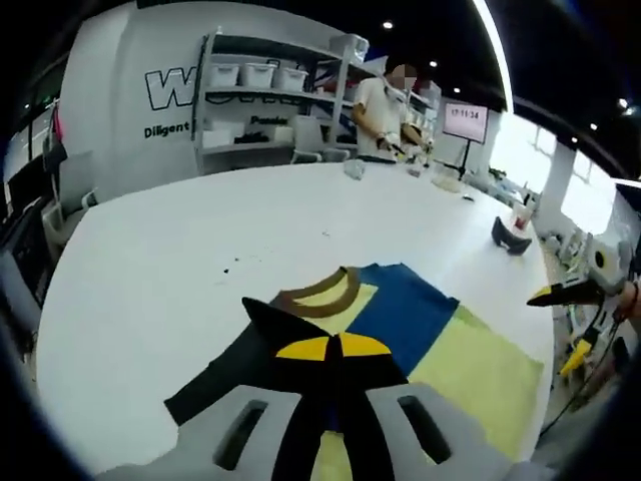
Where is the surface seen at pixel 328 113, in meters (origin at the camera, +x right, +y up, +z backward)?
(0.037, 1.868, -2.738)

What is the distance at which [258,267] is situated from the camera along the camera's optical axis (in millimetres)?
346

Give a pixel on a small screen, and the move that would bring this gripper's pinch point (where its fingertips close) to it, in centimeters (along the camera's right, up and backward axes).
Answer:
[465, 122], offset (135.9, 119.5, -137.3)

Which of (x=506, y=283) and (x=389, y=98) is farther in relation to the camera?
(x=389, y=98)

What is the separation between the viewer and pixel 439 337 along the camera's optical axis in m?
0.26

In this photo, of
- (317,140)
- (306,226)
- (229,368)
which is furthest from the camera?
(317,140)

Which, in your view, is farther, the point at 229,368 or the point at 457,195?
the point at 457,195

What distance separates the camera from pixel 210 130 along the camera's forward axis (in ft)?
5.20

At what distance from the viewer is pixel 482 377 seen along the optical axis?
19.3cm

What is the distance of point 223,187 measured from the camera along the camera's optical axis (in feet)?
2.08

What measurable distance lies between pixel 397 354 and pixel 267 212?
427 mm

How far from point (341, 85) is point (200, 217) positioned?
90.84 inches

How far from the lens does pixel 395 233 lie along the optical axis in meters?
0.51

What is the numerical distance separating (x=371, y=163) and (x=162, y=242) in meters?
1.25

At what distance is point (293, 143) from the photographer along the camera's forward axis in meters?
1.95

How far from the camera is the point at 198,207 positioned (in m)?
0.50

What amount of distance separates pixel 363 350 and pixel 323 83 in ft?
10.47

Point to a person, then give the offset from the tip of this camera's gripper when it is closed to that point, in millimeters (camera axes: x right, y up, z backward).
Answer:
(381, 114), offset (393, 935, -1148)

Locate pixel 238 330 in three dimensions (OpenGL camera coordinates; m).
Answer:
(-0.110, -0.114, -0.238)
